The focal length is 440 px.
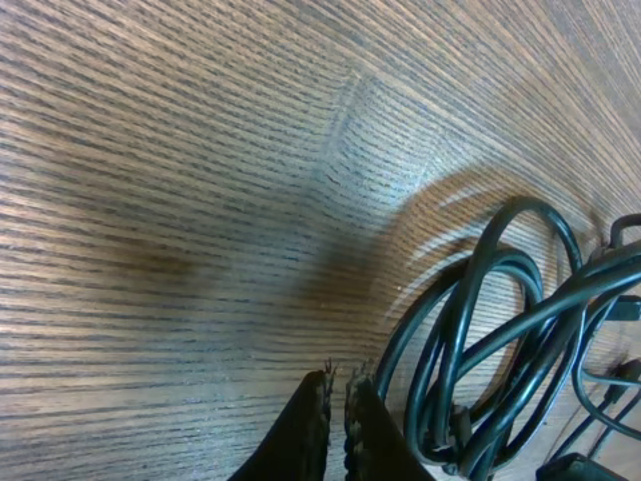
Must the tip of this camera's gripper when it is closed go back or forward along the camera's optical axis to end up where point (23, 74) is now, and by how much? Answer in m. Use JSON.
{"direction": "back", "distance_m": 0.023}

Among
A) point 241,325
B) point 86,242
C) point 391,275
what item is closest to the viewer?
point 86,242

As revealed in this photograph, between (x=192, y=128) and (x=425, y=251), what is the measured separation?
0.088m

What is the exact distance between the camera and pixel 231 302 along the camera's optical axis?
110mm

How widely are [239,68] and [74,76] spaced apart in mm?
30

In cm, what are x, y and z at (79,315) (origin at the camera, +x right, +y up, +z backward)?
(-4.9, -1.5, -9.0)

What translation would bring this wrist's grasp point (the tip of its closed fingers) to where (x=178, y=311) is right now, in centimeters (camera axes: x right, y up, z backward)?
(-3.7, 1.7, -0.7)

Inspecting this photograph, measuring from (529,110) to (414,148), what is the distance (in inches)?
2.27

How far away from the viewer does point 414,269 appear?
0.146 meters

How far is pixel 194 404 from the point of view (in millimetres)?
114

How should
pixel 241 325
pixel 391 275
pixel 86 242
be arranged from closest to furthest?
1. pixel 86 242
2. pixel 241 325
3. pixel 391 275

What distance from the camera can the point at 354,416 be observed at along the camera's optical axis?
0.073 meters

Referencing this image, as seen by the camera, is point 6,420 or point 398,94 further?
point 398,94

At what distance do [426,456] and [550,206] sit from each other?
11.4 cm

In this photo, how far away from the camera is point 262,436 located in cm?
13.2

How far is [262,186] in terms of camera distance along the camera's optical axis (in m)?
0.103

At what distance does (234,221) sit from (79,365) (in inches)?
1.75

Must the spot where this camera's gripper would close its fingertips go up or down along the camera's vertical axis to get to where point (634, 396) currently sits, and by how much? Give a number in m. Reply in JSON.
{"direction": "down", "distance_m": 0.119}

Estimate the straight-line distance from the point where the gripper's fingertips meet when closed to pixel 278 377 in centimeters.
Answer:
3.7

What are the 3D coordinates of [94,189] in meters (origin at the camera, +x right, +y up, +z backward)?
(-0.043, 0.010, -0.084)

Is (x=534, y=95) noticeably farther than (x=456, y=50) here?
Yes

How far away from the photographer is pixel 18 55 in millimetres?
71

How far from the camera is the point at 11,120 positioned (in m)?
0.073

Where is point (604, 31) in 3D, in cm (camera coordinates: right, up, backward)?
(11.1, 8.1, -16.2)

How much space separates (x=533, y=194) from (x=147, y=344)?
0.152m

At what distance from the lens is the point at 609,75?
17.6 centimetres

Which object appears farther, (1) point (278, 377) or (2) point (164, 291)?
(1) point (278, 377)
